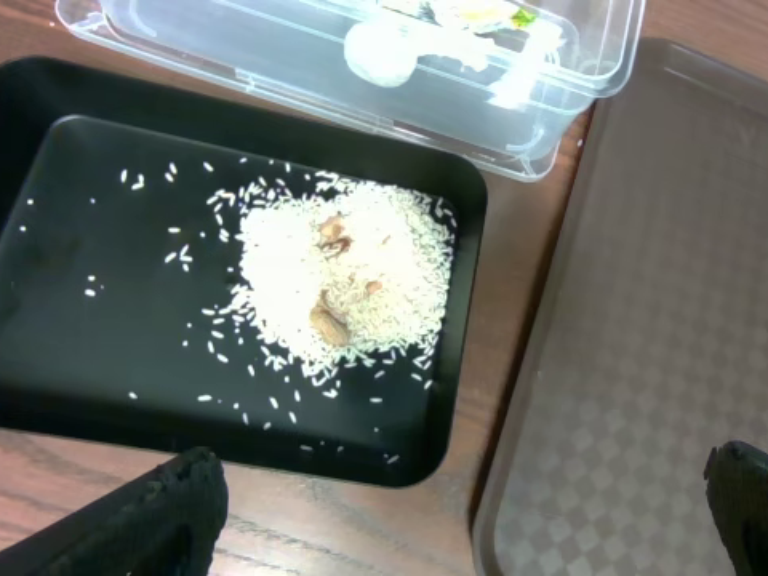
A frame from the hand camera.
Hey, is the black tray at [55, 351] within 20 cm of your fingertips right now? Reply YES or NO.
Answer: NO
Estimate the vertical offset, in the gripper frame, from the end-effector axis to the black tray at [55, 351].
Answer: 7.9 cm down
